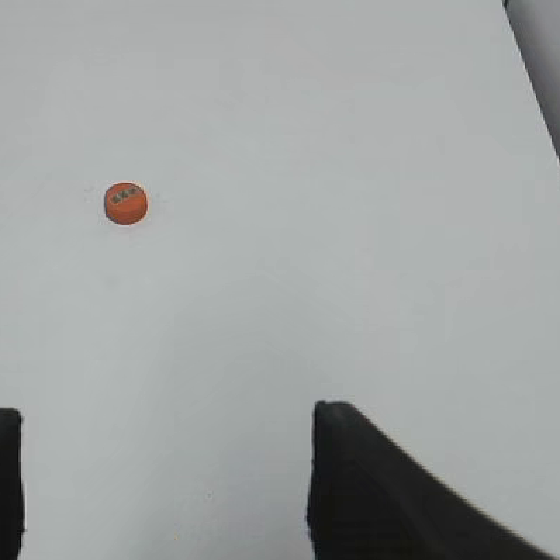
Query: How far does the cap located at (125,204) lie from the point of view of this shot?
A: 266 millimetres B: 154 millimetres C: 459 millimetres D: 794 millimetres
Result: C
Query: I'm curious how wide the cap located at (125,204) is.
A: 43 millimetres B: 92 millimetres C: 63 millimetres D: 29 millimetres
Result: D
